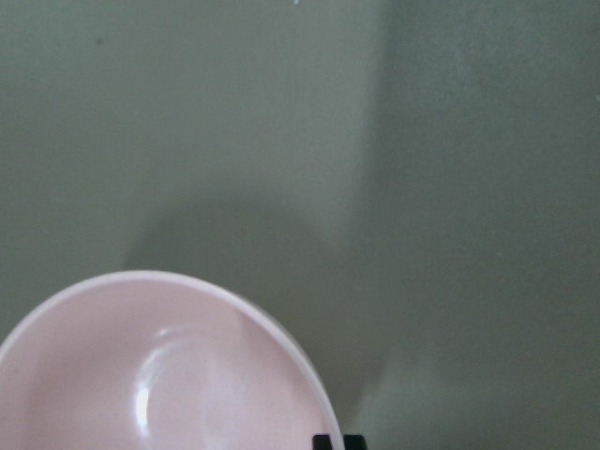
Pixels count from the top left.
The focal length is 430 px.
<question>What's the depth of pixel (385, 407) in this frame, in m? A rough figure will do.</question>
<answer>Approximately 0.19 metres</answer>
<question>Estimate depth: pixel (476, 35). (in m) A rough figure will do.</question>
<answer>Approximately 0.19 metres</answer>
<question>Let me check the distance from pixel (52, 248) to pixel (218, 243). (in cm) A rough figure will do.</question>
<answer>Approximately 11 centimetres</answer>
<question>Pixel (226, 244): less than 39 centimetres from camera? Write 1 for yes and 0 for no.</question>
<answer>1</answer>
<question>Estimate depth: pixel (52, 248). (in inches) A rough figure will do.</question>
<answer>Approximately 10 inches</answer>
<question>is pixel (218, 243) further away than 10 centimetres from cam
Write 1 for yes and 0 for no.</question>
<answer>1</answer>
